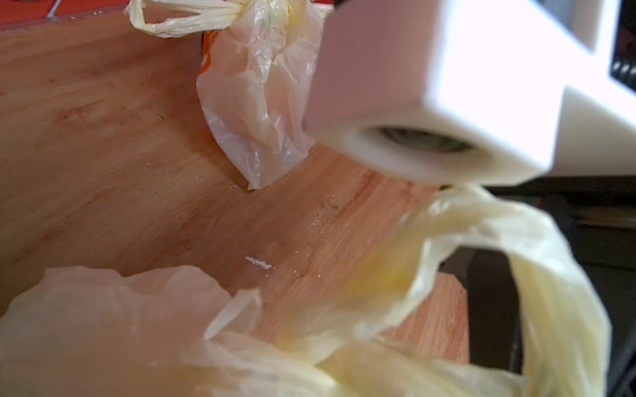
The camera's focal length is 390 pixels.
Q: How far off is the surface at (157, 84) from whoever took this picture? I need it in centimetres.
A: ~55.5 centimetres.
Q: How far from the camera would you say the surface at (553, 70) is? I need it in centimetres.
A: ~6.1 centimetres.
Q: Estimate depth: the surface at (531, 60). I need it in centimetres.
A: ~5.8 centimetres.
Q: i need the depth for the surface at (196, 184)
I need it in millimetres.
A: ~459 millimetres.
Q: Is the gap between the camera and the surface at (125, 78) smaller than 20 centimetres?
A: No.
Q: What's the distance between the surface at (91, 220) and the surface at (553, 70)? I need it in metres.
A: ~0.412 metres.
